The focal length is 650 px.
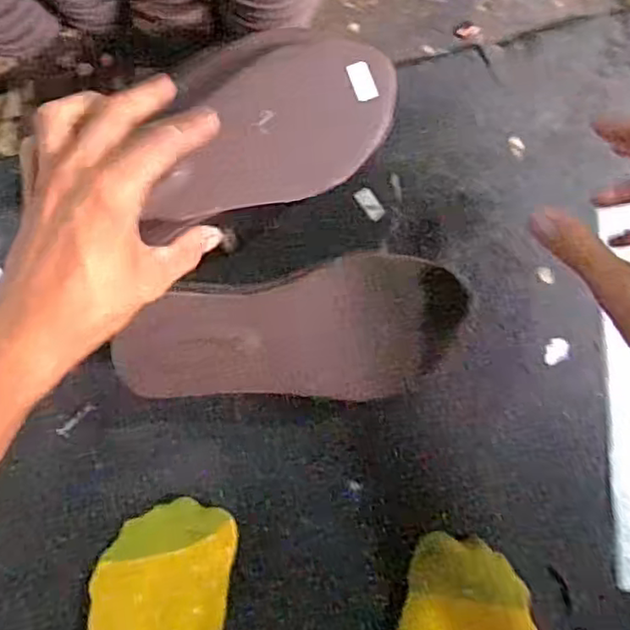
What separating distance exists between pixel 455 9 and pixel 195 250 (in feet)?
0.998

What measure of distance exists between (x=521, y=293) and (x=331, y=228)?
0.497 ft

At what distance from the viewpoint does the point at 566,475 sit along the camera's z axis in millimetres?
538

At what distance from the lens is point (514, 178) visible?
0.504 metres

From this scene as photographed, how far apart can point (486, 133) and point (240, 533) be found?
358 mm

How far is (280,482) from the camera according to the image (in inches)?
21.14

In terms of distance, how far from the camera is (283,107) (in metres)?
0.410

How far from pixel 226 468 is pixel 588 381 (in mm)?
281

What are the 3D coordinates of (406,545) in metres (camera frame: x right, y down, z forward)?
(0.064, 0.164, 0.534)

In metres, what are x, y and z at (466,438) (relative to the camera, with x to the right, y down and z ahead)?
(0.112, 0.086, 0.535)

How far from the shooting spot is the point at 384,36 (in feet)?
1.674

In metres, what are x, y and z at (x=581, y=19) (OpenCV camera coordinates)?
(0.207, -0.235, 0.498)

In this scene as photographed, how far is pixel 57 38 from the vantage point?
50.2 centimetres

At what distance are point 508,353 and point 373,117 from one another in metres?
0.217

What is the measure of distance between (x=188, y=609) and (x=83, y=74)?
415 millimetres

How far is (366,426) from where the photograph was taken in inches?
21.20

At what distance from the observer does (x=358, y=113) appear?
0.421 metres

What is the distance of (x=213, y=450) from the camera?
1.741ft
